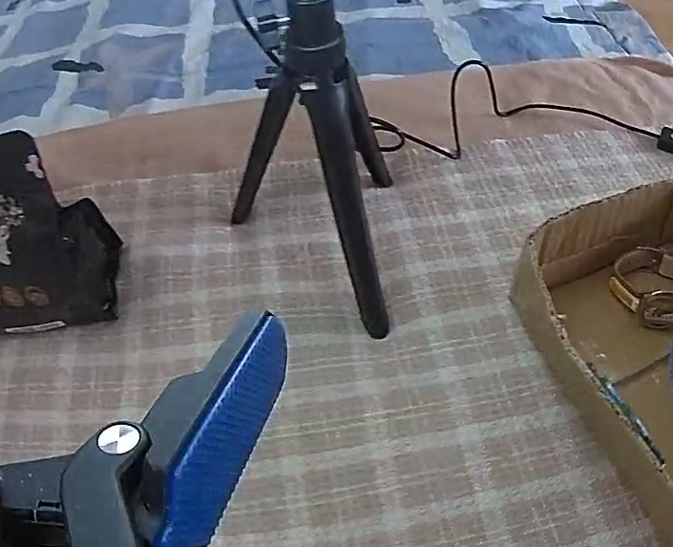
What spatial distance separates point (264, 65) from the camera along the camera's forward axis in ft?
1.90

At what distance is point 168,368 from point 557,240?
0.25 metres

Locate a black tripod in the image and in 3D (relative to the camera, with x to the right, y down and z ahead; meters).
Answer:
(319, 98), at (-0.010, -0.088, 0.292)

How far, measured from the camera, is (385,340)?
0.35 meters

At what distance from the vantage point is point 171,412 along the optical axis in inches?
3.58

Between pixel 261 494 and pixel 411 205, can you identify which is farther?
pixel 411 205

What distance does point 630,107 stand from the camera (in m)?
0.48

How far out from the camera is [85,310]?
35.2 centimetres

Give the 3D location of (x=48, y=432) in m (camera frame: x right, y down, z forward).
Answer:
(-0.179, 0.102, 0.321)

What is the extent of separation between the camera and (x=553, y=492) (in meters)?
0.28

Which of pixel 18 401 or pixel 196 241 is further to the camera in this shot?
pixel 196 241

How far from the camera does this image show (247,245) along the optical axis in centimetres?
40.6

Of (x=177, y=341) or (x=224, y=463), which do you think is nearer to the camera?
(x=224, y=463)

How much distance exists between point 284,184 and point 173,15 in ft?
1.18

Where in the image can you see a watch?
[658,289]

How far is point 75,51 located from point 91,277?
396 mm

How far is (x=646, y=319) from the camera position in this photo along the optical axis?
32.1cm

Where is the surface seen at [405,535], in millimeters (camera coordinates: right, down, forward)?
(28, 134, 278)

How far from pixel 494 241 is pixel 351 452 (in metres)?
0.18
